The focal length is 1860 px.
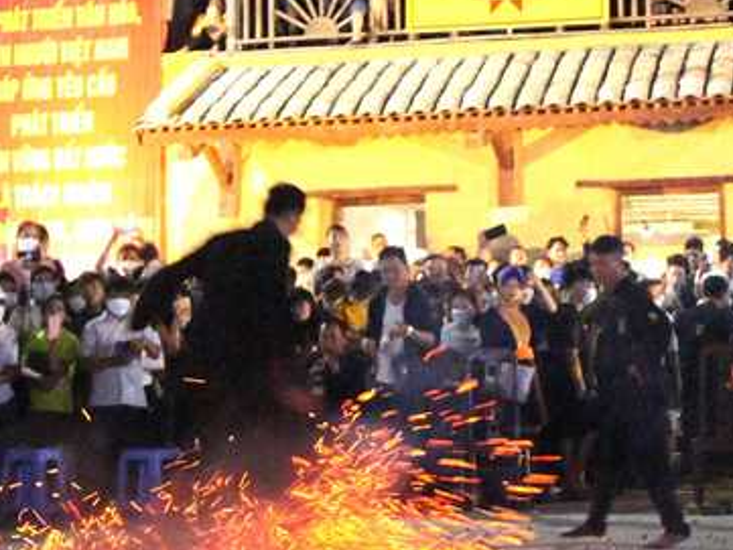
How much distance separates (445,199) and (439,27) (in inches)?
77.6

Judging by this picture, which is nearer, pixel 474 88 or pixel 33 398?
pixel 33 398

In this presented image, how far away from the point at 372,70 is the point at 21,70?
4135 mm

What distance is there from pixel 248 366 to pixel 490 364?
582 centimetres

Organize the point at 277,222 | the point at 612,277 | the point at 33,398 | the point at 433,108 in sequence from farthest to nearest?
the point at 433,108 → the point at 33,398 → the point at 612,277 → the point at 277,222

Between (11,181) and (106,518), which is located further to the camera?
(11,181)

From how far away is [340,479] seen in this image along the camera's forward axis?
9.35 meters

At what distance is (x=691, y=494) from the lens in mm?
14156

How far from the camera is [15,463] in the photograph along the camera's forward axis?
13.8m

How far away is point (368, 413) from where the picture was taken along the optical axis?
13.6 metres

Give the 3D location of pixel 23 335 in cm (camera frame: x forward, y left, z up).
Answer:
(1409, 255, -45)

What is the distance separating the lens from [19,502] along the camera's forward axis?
1370 centimetres

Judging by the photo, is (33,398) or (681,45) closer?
(33,398)

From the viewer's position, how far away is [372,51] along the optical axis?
67.7 feet

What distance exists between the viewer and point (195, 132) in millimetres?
19841

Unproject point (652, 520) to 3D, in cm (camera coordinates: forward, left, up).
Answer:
(1247, -193, -166)

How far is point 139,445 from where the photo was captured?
542 inches

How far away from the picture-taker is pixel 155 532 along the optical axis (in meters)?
8.09

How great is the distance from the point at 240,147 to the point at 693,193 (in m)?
5.12

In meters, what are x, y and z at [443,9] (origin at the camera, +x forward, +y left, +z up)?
(20.32, -0.84, 2.91)

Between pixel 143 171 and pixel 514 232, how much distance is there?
13.7ft

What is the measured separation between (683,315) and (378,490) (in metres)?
3.56

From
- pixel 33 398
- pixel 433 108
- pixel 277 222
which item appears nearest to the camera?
pixel 277 222
